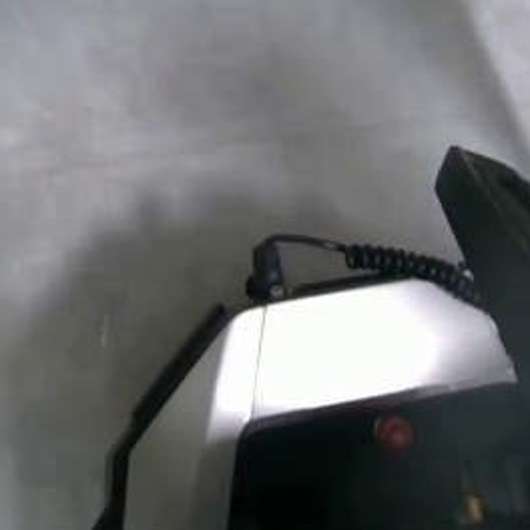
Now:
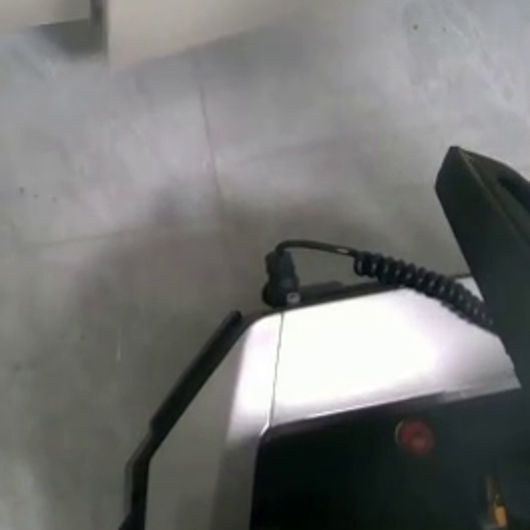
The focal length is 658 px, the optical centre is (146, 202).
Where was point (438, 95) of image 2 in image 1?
[489, 27]
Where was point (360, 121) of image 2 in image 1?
[414, 50]
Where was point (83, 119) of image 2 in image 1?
[147, 41]
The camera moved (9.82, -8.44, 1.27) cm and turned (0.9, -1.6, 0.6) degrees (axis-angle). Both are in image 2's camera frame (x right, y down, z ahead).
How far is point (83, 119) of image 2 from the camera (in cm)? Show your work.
In image 1: (147, 41)
Lens distortion: small
With the camera's turn undone = (147, 41) rotated by (-0.9, 1.6, -0.6) degrees = (164, 52)
Shift in x = 164 − 83 = 81 px
Pixels from centre = 164 − 146 = 18 px
Depth = (focal length × move right − pixels from centre × move ahead) / shift = (658 × 9.82 − 18 × 1.27) / 81 = (6461.56 − 22.86) / 81 = 6438.7 / 81 = 79.5 cm
